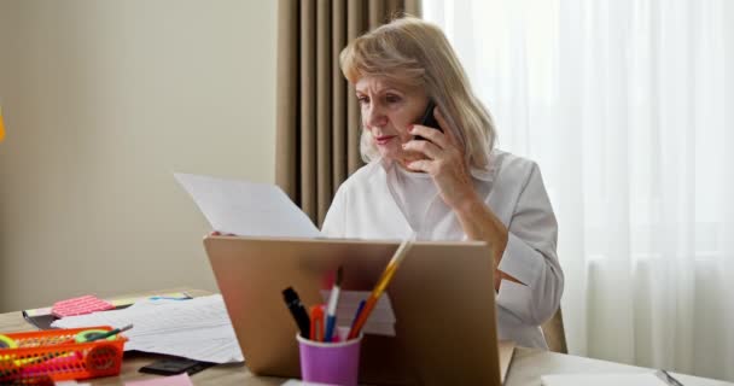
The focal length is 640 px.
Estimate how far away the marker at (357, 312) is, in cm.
66.6
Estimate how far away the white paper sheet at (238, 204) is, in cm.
80.3
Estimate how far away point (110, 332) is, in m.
0.854
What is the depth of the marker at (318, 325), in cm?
64.7
